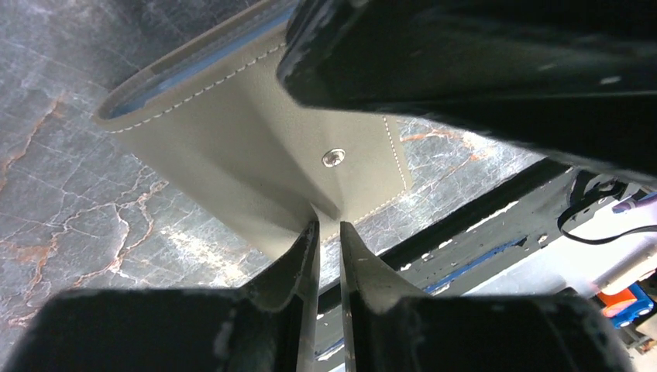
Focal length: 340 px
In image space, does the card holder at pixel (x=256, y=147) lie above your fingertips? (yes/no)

Yes

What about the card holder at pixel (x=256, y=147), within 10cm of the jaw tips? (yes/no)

Yes

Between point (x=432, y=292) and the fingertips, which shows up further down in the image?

Point (x=432, y=292)

